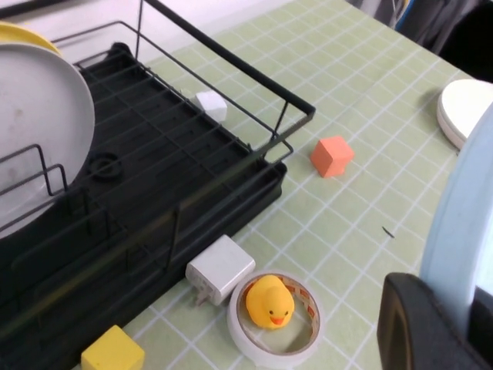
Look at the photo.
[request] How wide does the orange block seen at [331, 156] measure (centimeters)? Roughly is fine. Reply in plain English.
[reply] Edge to edge, the orange block seen at [331, 156] spans 5 centimeters.
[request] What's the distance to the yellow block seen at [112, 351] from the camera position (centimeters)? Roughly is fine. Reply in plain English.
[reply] The z-distance from the camera to the yellow block seen at [112, 351] is 38 centimeters.
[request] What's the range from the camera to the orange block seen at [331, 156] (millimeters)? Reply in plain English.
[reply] From where the picture was taken, the orange block seen at [331, 156] is about 598 millimeters away.
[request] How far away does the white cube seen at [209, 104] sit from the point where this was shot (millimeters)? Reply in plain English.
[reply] In camera coordinates, the white cube seen at [209, 104] has a depth of 644 millimeters.
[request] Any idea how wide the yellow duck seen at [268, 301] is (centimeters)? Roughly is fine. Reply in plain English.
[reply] The real width of the yellow duck seen at [268, 301] is roughly 5 centimeters.
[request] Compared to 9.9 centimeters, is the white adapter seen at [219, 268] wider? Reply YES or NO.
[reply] NO.
